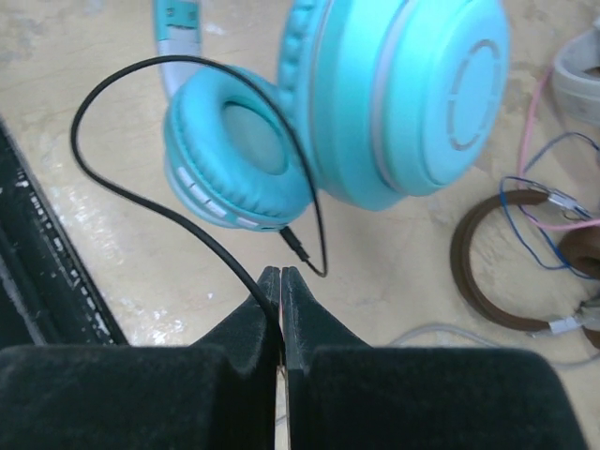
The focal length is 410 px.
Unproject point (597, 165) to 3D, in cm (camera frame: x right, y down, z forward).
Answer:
(34.2, -6.8, 47.8)

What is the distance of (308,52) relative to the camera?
0.120 meters

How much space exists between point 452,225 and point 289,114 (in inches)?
14.52

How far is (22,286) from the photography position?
0.404 meters

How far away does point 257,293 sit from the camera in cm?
11.0

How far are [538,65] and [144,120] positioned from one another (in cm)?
45.5

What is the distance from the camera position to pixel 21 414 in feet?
0.098

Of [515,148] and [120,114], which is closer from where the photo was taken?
[120,114]

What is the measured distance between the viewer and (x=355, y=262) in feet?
1.454

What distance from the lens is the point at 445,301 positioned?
0.448 metres

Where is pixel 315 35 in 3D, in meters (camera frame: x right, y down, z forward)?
(0.004, -0.055, 0.119)

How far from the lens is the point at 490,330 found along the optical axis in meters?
0.450

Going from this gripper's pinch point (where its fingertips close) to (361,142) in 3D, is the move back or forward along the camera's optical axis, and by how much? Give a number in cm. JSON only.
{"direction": "back", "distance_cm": 2.8}

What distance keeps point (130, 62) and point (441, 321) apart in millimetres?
442

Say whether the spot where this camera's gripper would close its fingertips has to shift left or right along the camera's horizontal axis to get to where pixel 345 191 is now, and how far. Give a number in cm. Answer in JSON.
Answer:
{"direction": "right", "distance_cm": 2.3}

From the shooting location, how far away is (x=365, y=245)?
1.463ft

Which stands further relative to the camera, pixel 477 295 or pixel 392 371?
pixel 477 295

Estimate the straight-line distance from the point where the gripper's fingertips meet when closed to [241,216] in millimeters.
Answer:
51

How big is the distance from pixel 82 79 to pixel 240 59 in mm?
174

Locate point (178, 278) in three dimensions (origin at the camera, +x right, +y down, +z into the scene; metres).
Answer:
(-0.129, 0.057, 0.425)

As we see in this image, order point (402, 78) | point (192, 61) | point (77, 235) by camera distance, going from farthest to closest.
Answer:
point (77, 235) → point (192, 61) → point (402, 78)

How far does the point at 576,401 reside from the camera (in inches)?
17.75

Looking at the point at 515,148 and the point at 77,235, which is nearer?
the point at 77,235

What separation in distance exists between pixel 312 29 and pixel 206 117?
7.9 centimetres

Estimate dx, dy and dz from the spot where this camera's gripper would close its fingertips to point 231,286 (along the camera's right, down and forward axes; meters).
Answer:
(-0.066, 0.048, 0.280)

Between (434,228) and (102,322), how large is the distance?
36.9 cm

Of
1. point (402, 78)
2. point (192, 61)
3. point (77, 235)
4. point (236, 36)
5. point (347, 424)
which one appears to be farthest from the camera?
point (236, 36)
